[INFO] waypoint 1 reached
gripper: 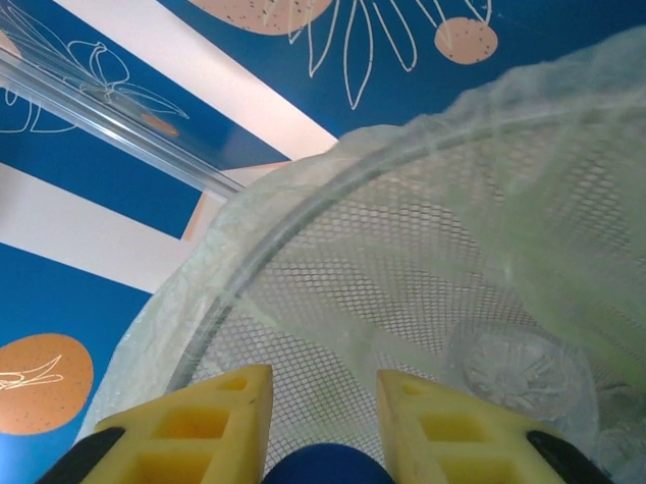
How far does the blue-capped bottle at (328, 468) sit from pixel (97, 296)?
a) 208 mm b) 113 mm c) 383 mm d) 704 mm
d) 704 mm
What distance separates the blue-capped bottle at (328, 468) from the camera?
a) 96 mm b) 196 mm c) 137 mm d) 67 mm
d) 67 mm
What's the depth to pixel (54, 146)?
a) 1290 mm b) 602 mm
b) 602 mm
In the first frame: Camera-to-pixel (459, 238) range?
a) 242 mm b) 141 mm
b) 141 mm
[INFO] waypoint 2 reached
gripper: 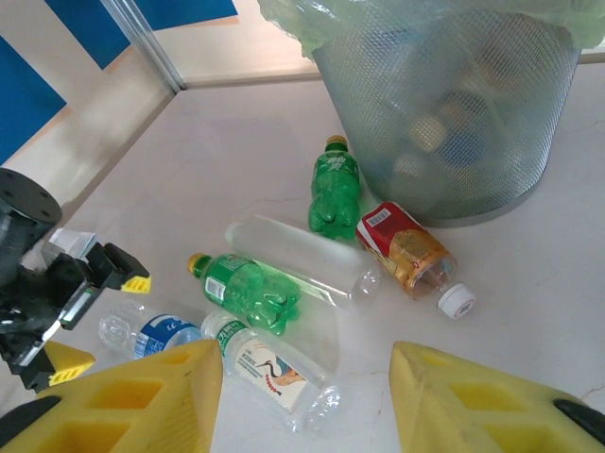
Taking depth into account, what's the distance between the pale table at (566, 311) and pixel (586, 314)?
14 mm
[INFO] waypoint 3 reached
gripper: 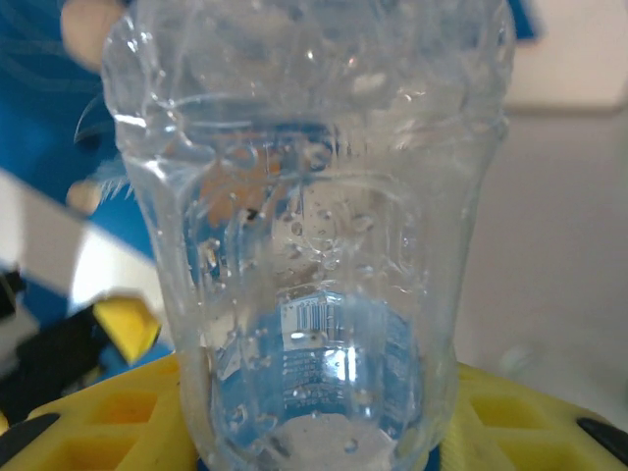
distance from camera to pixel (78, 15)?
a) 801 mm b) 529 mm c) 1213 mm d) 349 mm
b) 529 mm
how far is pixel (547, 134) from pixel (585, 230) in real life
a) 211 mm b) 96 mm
a) 211 mm
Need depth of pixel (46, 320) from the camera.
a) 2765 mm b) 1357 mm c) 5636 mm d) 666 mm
d) 666 mm
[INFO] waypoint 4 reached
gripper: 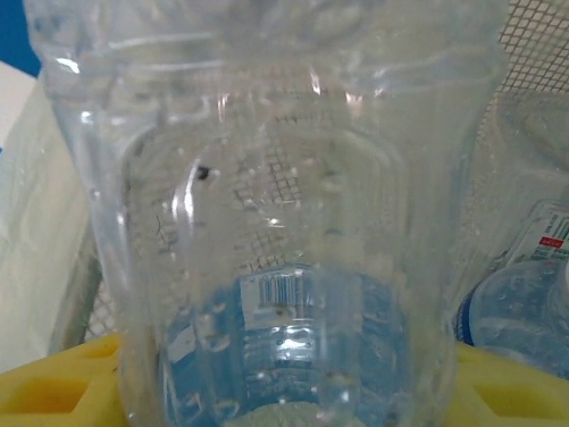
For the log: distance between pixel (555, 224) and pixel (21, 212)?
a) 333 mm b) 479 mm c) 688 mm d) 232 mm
c) 688 mm
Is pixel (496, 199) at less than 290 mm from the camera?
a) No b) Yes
b) Yes
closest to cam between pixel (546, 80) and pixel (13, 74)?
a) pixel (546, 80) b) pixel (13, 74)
a) pixel (546, 80)
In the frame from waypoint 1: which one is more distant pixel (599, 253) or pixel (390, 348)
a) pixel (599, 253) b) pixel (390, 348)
b) pixel (390, 348)
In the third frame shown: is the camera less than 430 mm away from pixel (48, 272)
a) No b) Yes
a) No
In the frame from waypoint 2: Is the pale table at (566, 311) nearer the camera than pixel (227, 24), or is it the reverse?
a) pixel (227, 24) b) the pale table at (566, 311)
b) the pale table at (566, 311)
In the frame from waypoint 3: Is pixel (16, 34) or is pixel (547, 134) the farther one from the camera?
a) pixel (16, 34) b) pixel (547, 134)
b) pixel (547, 134)
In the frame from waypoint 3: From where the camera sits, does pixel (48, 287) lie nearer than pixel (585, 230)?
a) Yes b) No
b) No
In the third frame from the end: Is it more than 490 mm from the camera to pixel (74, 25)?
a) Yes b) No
a) Yes
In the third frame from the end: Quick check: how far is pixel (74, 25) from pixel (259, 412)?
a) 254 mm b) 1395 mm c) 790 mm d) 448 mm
c) 790 mm
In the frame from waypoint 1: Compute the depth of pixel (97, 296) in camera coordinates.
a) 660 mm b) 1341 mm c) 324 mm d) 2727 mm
a) 660 mm
